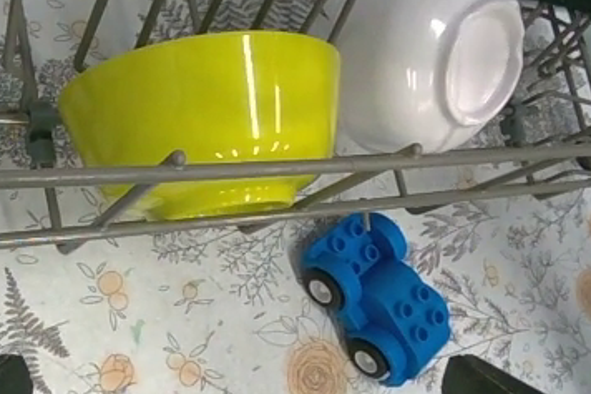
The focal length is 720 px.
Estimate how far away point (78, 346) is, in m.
0.337
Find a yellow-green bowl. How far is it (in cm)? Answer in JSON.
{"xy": [214, 97], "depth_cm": 23.5}
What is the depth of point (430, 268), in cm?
45.7
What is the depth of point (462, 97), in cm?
33.5
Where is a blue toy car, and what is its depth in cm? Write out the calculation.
Pixel: (362, 281)
Edge pixels: (332, 228), (422, 368)
Size in pixels = √((422 − 332)² + (368 − 228)²) = 166 px
True size ≈ 9.1 cm
Depth = focal length × true size ÷ size in pixels = 720 × 9.1 ÷ 166 = 39.5 cm
